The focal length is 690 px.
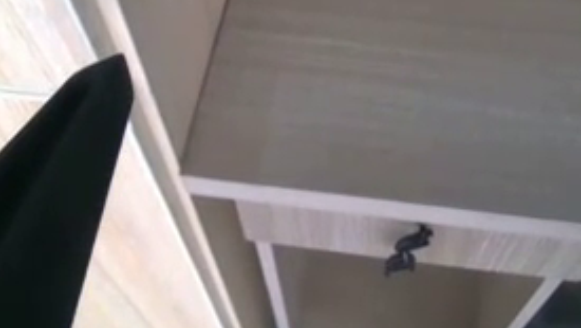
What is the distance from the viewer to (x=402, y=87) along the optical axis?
52.5cm

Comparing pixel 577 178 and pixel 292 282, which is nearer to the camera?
pixel 577 178

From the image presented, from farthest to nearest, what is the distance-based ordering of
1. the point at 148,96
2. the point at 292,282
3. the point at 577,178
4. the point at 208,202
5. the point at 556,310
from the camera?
the point at 556,310, the point at 292,282, the point at 208,202, the point at 577,178, the point at 148,96

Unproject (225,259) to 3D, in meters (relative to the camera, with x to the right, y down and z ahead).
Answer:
(-0.061, 0.091, 0.693)

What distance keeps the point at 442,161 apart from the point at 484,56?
0.340 ft

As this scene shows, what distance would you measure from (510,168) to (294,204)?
15.4 centimetres

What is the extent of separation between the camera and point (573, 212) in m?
0.47

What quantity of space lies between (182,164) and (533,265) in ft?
0.99

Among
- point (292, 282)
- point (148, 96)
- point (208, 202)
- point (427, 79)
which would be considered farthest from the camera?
point (292, 282)

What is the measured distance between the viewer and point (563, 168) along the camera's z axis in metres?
0.49

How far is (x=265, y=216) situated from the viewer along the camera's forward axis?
578 millimetres

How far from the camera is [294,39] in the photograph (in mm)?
550

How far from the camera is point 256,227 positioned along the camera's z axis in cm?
60.3

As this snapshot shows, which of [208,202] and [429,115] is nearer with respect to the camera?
[429,115]

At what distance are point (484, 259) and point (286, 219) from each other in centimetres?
17.0

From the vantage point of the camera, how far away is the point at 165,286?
68.3 cm

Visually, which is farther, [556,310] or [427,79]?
[556,310]

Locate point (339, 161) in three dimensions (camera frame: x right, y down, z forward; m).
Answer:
(0.036, -0.001, 0.496)

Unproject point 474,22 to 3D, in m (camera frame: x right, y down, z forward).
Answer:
(0.149, -0.113, 0.554)

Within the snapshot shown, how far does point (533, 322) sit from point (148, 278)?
2.378ft

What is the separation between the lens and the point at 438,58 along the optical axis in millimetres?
538

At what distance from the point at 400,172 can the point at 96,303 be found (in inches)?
17.04

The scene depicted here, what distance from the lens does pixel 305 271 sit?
3.558 ft
